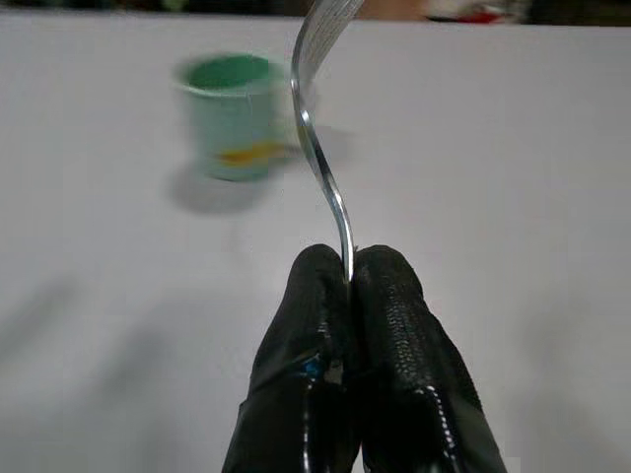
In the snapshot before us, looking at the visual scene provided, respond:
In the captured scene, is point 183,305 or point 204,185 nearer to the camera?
point 183,305

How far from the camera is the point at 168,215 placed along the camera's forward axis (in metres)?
0.299

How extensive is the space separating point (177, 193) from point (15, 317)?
0.438 ft

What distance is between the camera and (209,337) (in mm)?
226

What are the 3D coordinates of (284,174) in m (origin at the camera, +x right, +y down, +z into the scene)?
(-0.027, -0.047, 0.333)

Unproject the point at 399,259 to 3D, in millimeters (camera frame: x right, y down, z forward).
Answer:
(17, 6, 84)

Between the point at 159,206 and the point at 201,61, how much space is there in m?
0.118

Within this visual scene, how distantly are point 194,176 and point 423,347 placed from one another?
0.301 meters

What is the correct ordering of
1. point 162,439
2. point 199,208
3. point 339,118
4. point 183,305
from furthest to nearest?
point 339,118, point 199,208, point 183,305, point 162,439

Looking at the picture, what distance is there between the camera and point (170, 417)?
195mm

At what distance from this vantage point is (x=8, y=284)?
25.2 centimetres

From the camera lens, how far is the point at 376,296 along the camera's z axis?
0.238 ft

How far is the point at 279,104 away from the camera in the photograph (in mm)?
299

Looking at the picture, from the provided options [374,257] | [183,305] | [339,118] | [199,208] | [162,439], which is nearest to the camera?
[374,257]

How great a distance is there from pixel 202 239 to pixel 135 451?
0.448 feet

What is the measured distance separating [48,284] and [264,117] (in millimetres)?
180

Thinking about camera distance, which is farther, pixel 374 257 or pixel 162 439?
pixel 162 439

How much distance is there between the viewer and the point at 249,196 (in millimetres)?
314

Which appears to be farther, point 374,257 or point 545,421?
point 545,421

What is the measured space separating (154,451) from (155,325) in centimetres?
6.9

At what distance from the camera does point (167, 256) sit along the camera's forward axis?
269 millimetres

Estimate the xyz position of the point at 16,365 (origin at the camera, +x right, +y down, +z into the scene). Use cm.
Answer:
(-16.2, 7.2, 21.5)

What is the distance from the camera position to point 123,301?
244 mm
